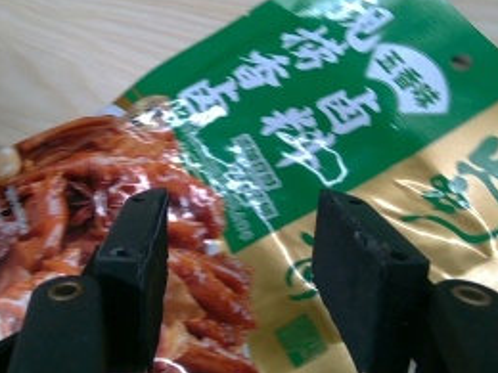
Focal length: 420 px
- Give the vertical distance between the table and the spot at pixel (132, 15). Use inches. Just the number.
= 0.0
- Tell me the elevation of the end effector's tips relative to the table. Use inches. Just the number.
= 2.1
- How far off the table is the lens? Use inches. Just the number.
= 6.3
